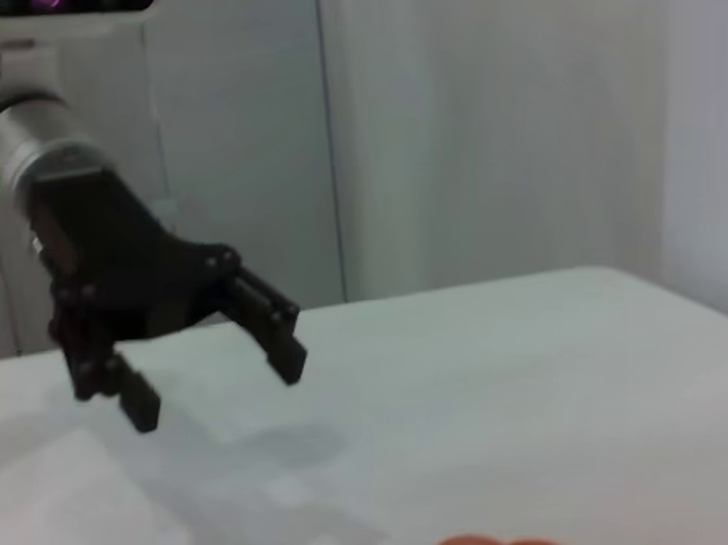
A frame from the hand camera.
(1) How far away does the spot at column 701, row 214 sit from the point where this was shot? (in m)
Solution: Around 0.817m.
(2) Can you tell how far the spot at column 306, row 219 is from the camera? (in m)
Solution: Roughly 2.001m.
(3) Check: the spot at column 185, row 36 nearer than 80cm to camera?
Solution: No
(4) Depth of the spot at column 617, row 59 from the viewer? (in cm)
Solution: Roughly 101.8cm.
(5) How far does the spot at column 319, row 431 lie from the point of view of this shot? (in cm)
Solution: Depth: 59.9cm.
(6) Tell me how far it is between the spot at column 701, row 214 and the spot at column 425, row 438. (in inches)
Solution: Close to 14.2in.
